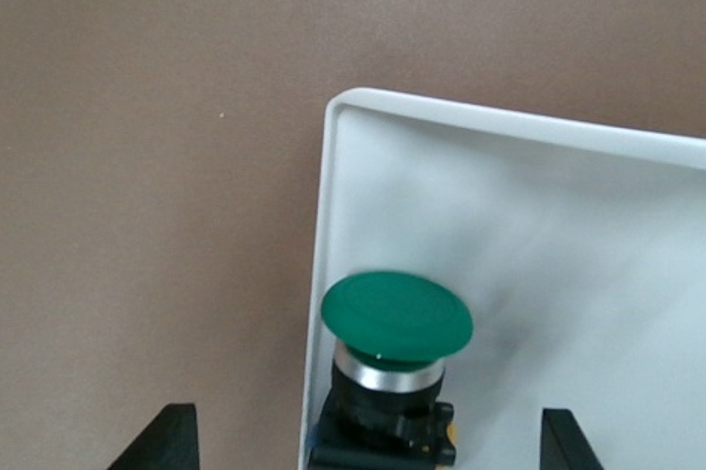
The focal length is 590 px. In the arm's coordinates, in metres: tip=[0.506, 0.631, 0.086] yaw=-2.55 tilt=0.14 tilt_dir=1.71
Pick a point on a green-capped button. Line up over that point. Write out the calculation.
Green-capped button: at (394, 317)
Where the gripper would land: (374, 423)
Gap right in the picture ≈ 0.006 m
Gap up in the picture ≈ 0.034 m
Picture right, in the arm's axes = (cos(yaw), sin(yaw)) = (cos(-2.55), sin(-2.55)) = (-0.830, -0.558)
Picture up, in the arm's axes = (-sin(yaw), cos(yaw)) = (0.558, -0.830)
Move = gap right × picture right + gap up × picture up = 0.006 × (-0.830, -0.558) + 0.034 × (0.558, -0.830) = (0.014, -0.032) m
New position = tip + move = (0.506, 0.631) + (0.014, -0.032) = (0.520, 0.599) m
Distance to move = √(0.014² + (-0.032)²) = 0.035 m
Lined up before the move (within 0.02 m)? 0.035 ≥ 0.02, so no
